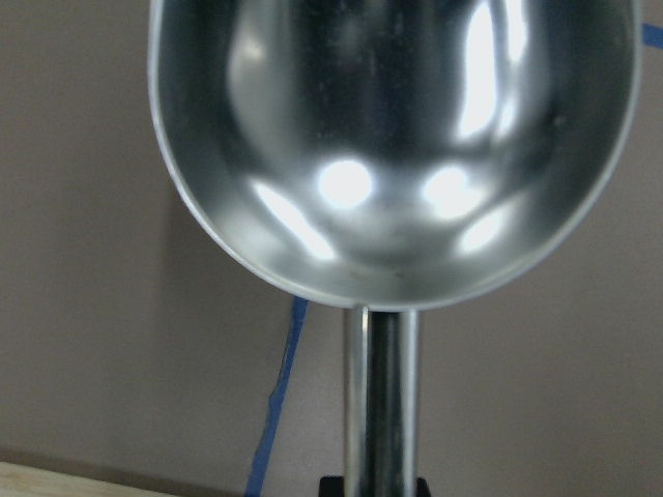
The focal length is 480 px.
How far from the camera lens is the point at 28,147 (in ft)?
0.864

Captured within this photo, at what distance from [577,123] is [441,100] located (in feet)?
0.118

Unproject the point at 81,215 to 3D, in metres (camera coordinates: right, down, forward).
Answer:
(-0.143, -0.018, 0.272)

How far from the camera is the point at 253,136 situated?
133 millimetres

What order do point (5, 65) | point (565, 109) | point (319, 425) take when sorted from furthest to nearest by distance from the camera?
1. point (319, 425)
2. point (5, 65)
3. point (565, 109)

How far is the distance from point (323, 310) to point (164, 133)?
0.187m

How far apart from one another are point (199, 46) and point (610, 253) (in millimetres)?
260

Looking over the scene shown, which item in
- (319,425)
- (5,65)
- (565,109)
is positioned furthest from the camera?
(319,425)

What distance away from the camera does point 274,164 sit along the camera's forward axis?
134mm

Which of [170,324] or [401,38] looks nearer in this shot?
[401,38]

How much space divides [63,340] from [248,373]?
11.3 cm

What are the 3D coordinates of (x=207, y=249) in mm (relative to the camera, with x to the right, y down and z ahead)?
(-73, 1, 278)

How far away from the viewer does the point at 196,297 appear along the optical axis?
0.933 feet

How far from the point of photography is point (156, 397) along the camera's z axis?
0.299m

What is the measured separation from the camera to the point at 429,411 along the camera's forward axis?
0.304 meters

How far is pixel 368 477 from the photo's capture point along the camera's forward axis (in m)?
0.105

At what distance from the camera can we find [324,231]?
132 millimetres

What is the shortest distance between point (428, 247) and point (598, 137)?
5.0 cm

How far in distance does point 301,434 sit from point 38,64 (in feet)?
0.857

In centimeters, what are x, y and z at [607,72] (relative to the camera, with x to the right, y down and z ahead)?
(6.9, -4.4, 11.9)

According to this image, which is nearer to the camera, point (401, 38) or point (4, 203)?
point (401, 38)

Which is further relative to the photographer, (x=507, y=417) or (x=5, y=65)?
(x=507, y=417)

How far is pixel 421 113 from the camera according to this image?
0.137 m
